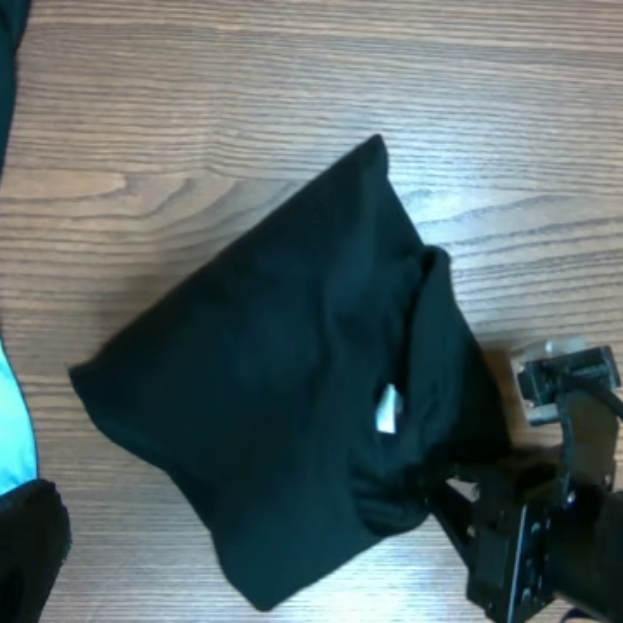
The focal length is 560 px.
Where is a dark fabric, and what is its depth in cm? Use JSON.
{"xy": [232, 388], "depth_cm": 31.5}
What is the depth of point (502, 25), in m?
0.352
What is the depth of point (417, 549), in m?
0.366
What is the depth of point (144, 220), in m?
0.338
